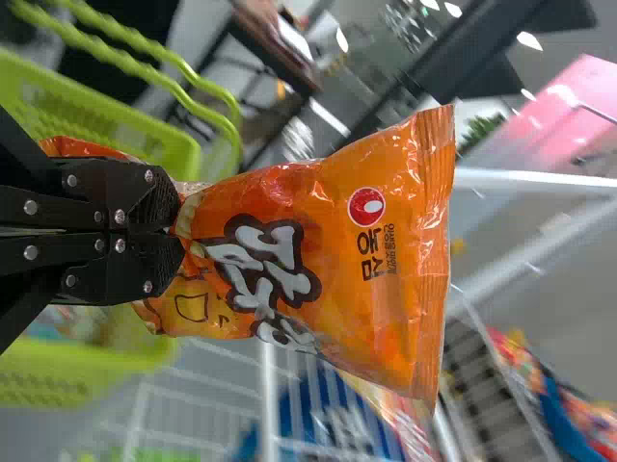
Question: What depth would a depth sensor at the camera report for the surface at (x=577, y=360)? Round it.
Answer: It's 5ft away.

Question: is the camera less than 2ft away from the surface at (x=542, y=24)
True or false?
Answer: False

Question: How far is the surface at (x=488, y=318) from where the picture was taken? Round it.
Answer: About 5ft.

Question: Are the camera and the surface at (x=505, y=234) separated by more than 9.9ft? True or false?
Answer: False

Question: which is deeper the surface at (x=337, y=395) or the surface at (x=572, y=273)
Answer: The more distant is the surface at (x=572, y=273).

